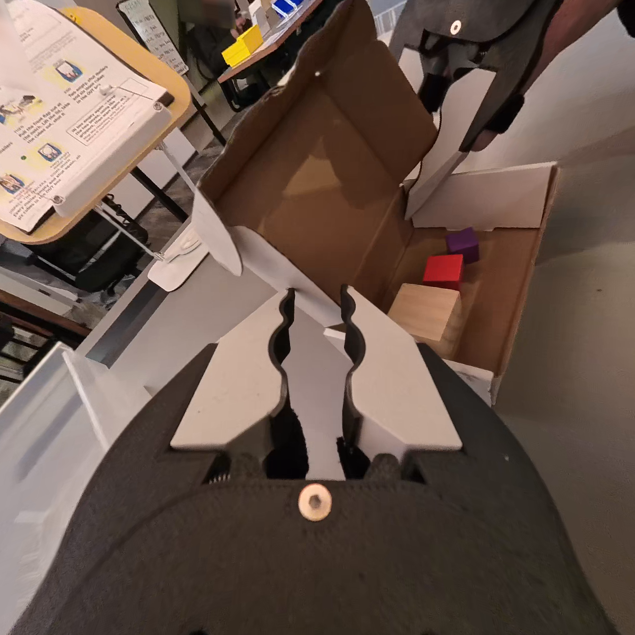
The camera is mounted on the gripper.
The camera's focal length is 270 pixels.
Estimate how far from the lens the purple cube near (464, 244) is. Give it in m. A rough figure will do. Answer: Around 0.21 meters.
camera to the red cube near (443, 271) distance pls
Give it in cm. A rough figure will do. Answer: Around 20 centimeters.
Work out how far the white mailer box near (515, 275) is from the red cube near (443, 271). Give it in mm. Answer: Around 53 millimeters.
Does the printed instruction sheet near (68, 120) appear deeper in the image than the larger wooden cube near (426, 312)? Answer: Yes.
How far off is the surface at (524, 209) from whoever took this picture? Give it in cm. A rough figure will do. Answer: Around 20 centimeters.
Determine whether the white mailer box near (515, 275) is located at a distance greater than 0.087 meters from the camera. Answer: Yes.
